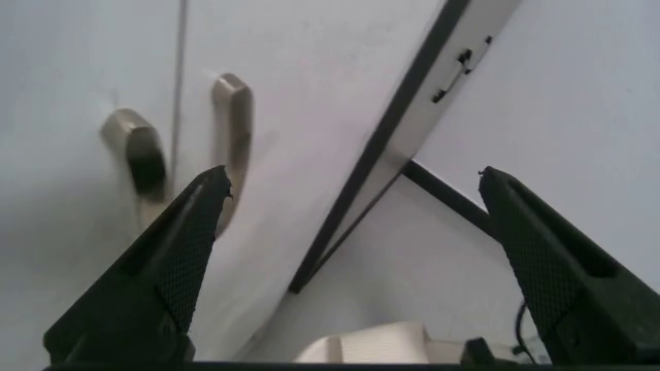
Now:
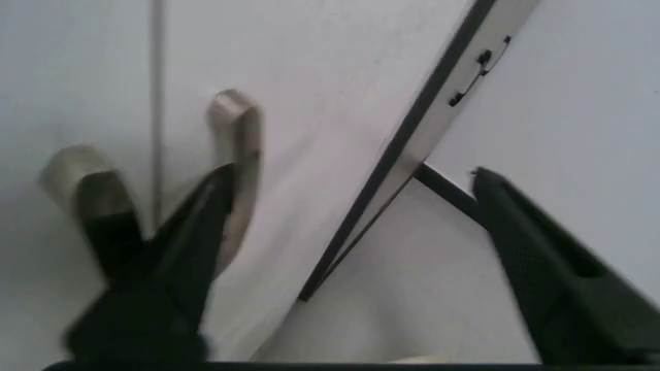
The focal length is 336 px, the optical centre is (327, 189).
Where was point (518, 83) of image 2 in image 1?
[501, 83]
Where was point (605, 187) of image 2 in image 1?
[587, 181]
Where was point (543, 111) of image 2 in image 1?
[526, 109]
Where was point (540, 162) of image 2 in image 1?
[525, 158]
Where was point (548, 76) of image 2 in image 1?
[529, 75]
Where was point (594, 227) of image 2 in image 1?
[577, 221]
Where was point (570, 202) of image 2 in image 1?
[554, 197]
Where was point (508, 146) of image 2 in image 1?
[494, 144]
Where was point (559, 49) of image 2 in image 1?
[539, 50]
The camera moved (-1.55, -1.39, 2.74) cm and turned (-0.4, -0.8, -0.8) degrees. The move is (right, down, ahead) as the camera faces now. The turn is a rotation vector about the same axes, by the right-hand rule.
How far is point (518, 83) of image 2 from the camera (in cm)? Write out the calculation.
Match in image 1: (501, 83)
Lens distortion: small
With the camera's turn undone = (501, 83) rotated by (0.4, 0.8, 0.8) degrees = (509, 82)
Parallax in x = 509 - 518 = -9 px, too small to triangulate
Depth by eye ≈ 108.5 cm
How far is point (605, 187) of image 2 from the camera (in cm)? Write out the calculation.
Match in image 1: (587, 181)
Lens distortion: too large to triangulate
Depth by eye ≈ 112.1 cm
